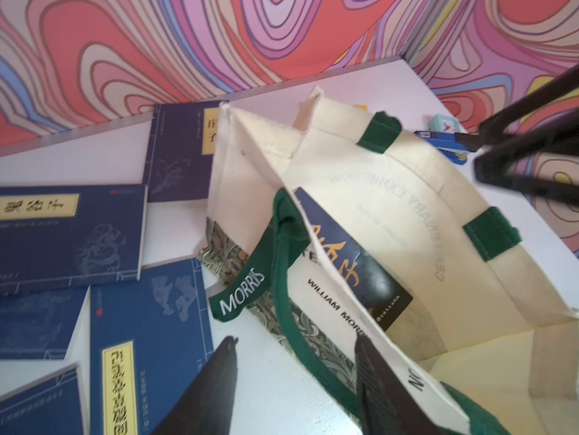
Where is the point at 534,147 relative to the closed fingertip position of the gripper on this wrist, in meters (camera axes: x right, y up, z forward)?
(0.120, 0.082, 0.022)

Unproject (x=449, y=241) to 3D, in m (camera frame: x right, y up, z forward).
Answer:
(0.181, -0.026, 0.272)

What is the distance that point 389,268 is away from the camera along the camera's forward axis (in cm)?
33.6

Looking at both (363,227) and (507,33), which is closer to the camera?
(363,227)

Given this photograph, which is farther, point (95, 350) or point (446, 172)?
point (95, 350)

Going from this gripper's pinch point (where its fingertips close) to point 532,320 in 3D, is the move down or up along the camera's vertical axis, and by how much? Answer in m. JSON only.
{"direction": "down", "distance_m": 0.039}

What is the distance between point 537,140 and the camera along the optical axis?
0.116 metres

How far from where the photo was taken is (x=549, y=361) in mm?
195

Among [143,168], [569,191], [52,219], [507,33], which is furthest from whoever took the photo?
[507,33]

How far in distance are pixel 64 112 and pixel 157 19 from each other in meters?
0.199

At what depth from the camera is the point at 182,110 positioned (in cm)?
42.9

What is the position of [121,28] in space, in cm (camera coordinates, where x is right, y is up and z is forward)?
(-23.4, 24.7, 33.9)

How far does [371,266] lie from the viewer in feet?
1.090

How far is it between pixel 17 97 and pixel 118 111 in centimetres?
11.8

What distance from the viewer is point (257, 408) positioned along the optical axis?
0.988ft

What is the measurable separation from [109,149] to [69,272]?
188 mm

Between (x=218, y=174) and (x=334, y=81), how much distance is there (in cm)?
47.5

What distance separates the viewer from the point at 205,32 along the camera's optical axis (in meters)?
0.398

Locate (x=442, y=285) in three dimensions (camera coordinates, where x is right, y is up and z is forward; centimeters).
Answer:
(18.5, -7.7, 29.2)

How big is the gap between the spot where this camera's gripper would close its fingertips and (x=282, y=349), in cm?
26.2

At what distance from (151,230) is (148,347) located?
14.5cm

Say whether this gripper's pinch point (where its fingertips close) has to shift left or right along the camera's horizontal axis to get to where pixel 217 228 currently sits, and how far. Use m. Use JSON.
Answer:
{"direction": "left", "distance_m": 0.085}

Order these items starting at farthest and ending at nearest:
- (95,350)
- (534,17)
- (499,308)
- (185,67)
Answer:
(534,17), (185,67), (95,350), (499,308)

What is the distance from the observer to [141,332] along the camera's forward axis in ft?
0.988

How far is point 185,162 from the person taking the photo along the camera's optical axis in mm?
389

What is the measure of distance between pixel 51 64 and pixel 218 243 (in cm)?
32.5

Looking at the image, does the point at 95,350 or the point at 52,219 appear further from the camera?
the point at 52,219
